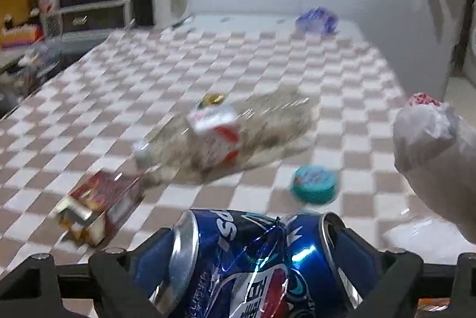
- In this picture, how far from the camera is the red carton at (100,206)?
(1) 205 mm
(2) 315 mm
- 2
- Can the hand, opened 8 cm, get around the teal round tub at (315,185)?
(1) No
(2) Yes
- 2
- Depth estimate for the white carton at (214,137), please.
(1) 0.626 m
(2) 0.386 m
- 2
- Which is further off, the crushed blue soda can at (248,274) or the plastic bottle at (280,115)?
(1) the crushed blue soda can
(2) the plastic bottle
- 2
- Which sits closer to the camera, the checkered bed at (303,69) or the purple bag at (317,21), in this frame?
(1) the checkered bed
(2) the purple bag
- 1
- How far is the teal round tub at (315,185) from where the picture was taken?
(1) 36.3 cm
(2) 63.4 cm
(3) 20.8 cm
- 1
